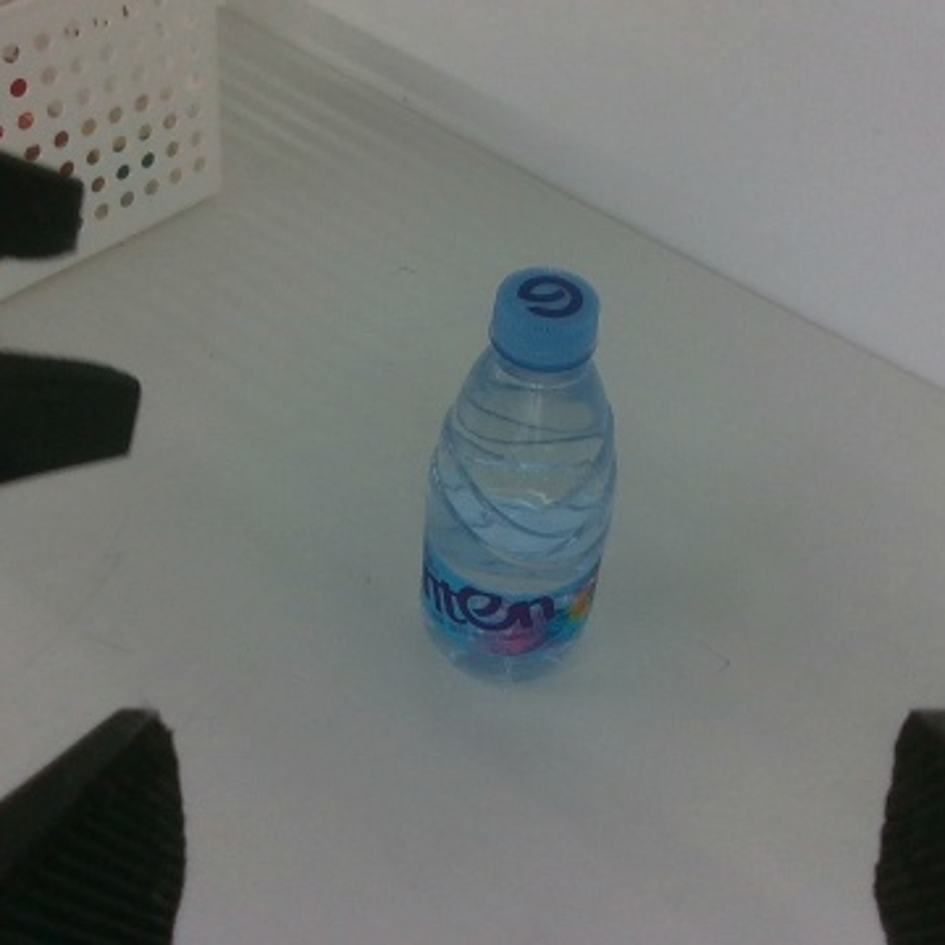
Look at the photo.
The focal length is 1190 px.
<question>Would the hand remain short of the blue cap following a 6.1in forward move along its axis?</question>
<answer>yes</answer>
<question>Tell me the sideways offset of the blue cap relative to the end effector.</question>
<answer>0.4in right</answer>
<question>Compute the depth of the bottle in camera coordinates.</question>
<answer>14.1in</answer>
